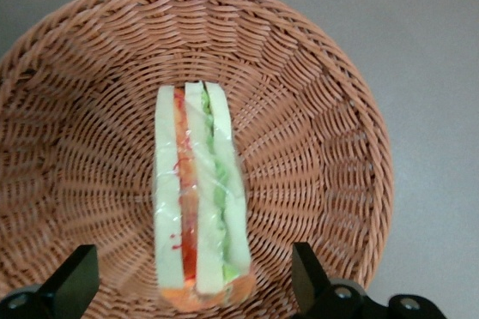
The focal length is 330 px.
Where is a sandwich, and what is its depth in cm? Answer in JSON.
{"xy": [204, 271], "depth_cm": 15.8}
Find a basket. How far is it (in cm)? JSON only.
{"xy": [59, 147], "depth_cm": 26.0}
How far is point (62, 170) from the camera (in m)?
0.261
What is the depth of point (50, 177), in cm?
26.1
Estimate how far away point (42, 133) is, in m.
0.248
